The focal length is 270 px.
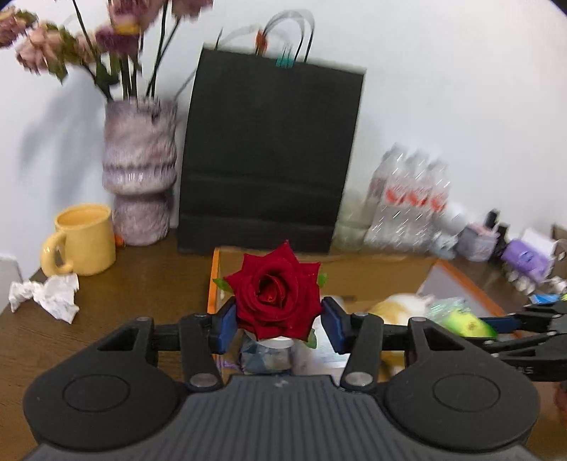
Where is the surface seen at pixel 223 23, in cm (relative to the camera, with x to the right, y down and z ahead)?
(-10.7, -39.6, 36.3)

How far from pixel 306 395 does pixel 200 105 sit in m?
0.38

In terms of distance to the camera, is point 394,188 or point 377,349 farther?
point 394,188

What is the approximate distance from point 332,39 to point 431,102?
0.27 metres

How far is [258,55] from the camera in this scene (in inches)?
12.80

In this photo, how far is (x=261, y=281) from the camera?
13.9 cm

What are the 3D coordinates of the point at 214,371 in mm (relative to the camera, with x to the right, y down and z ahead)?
(-18, 36, 64)

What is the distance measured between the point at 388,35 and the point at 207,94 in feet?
1.32

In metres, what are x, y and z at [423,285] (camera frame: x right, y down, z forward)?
(0.229, 0.077, 0.381)

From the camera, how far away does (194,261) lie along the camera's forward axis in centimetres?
39.2

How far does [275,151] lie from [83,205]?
0.32m

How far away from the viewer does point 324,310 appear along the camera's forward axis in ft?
0.42

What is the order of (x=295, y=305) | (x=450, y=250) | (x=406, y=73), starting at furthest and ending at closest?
(x=450, y=250) > (x=406, y=73) > (x=295, y=305)

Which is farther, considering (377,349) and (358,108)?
(358,108)

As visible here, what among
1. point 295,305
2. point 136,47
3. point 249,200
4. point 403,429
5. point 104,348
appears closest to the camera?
point 403,429

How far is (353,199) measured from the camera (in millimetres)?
538

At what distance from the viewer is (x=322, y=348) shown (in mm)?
184

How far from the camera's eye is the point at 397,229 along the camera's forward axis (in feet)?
1.82

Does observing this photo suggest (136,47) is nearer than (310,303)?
No

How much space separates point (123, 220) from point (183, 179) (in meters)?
0.13

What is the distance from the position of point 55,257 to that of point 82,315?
100 millimetres

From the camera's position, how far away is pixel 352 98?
35.3 cm

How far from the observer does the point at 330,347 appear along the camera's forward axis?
184 millimetres
